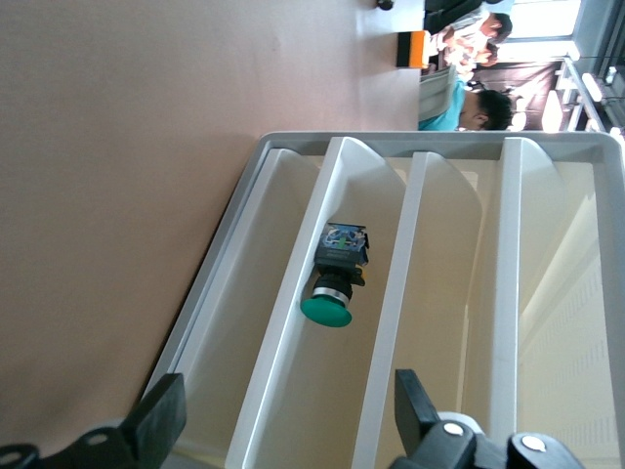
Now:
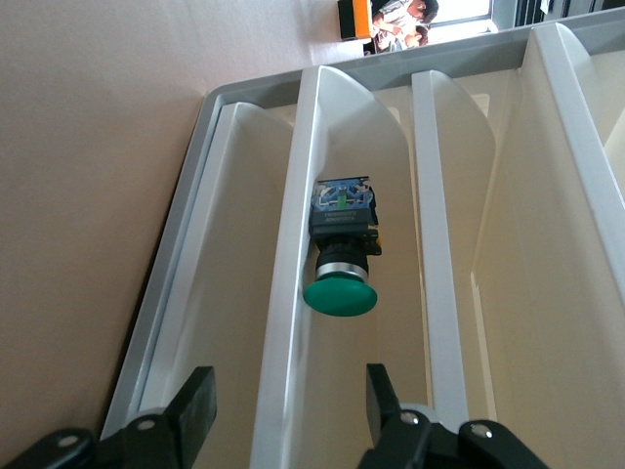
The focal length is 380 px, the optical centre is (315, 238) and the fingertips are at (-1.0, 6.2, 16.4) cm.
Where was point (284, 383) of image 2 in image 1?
[269, 370]
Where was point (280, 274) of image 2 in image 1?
[283, 290]
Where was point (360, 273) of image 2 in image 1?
[343, 298]
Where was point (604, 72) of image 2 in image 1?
[566, 174]
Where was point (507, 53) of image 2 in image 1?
[489, 149]
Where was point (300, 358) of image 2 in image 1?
[289, 351]
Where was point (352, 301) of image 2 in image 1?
[332, 317]
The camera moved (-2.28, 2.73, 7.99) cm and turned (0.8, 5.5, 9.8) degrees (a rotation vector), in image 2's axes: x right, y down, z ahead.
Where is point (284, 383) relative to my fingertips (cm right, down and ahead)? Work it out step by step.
Match in image 1: (269, 370)
Lens distortion: small
With the camera's turn undone = (269, 370) rotated by (-0.8, -5.5, -9.8) degrees = (256, 387)
Parallax in x = 256 - 284 = -28 px
Pixels from centre = 256 - 315 = -59 px
Depth = (focal length · move right - pixels from centre · move ahead) / parallax = (380 · (-2.28) - (-59) · 7.99) / (-28) = (-866.4 - (-471.41)) / (-28) = -394.99 / (-28) = 14.1 cm
Right of the camera = (x - centre x) · depth / focal length = (284 - 315) · 14.1 / 380 = -1.2 cm
Down from the camera = (y - centre y) · depth / focal length = (383 - 238) · 14.1 / 380 = 5.4 cm
Offset = (right, down, depth) - fingertips = (-1.2, 5.4, 14.1) - (-1.0, 6.2, 16.4) = (-0.2, -0.8, -2.3) cm
Would closing now pinch that exact spot? maybe
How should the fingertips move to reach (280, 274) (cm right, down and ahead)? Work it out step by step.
Match in image 1: (283, 290)
Lens distortion: small
With the camera's turn undone = (283, 290) rotated by (-0.8, -5.5, -9.8) degrees = (256, 304)
Parallax in y = 304 - 274 = 30 px
Pixels from centre = 304 - 238 = 66 px
Depth = (focal length · move down - pixels from centre · move ahead) / parallax = (380 · 2.73 - 66 · 7.99) / 30 = (1037.4 - 527.34) / 30 = 510.06 / 30 = 17.0 cm
Right of the camera = (x - centre x) · depth / focal length = (280 - 315) · 17.0 / 380 = -1.6 cm
Down from the camera = (y - centre y) · depth / focal length = (274 - 238) · 17.0 / 380 = 1.6 cm
Offset = (right, down, depth) - fingertips = (-1.6, 1.6, 17.0) - (-1.0, 6.2, 16.4) = (-0.6, -4.6, 0.6) cm
Would closing now pinch that exact spot? no
